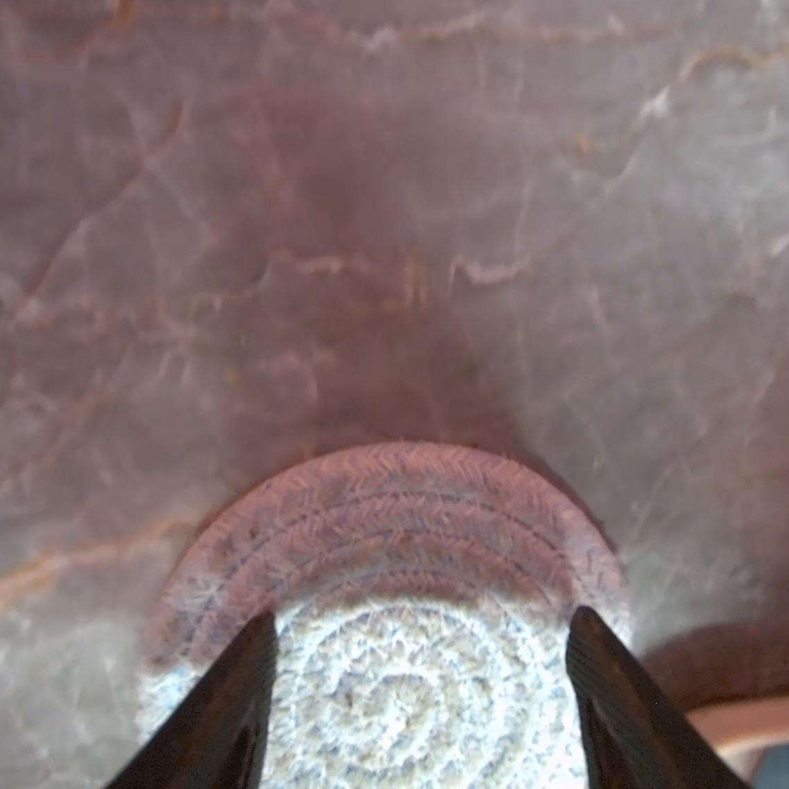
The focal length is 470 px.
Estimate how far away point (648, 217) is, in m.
0.091
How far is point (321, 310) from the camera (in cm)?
9.0
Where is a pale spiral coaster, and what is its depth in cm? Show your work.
Pixel: (412, 675)
Opposite edges: (154, 615), (630, 615)
Span in pixels = 630 - 154 = 476 px
True span: about 10.4 cm
Distance from the camera = focal length * true span / span in pixels = 470 * 10.4 / 476 = 10.3 cm
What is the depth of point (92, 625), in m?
0.098
